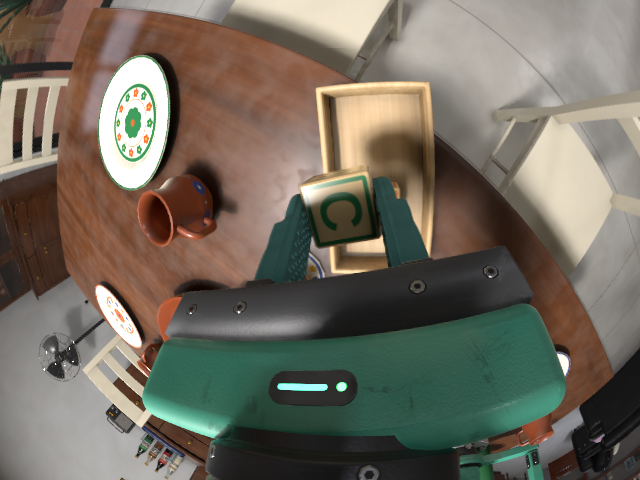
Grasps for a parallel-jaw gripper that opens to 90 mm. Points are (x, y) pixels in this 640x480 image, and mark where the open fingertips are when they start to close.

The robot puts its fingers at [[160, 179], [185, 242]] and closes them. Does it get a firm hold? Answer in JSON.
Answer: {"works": true}

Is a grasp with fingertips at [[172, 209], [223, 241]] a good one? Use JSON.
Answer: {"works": true}

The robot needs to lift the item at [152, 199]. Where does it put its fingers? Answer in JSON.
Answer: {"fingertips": [[165, 177], [183, 244]]}

